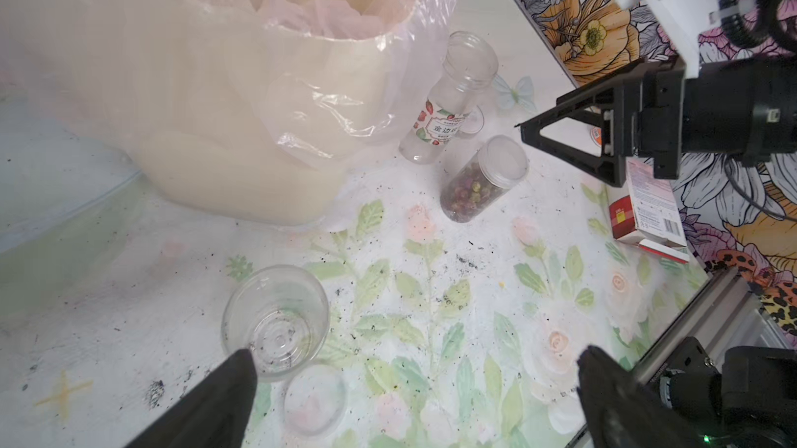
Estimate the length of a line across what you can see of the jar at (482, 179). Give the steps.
Physical size ≈ 5.0 cm
Edge pixels: (468, 161), (497, 198)
Size in pixels = √((497 − 468)² + (198 − 161)²) = 47 px
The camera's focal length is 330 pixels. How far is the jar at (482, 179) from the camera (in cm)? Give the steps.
Depth = focal length × physical size / size in pixels = 330 × 5.0 / 47 = 35.1 cm
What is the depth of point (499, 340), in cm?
38.8
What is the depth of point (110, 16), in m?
0.125
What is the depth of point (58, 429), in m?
0.242
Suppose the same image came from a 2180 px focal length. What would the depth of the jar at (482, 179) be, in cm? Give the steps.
Depth = focal length × physical size / size in pixels = 2180 × 5.0 / 47 = 231.9 cm
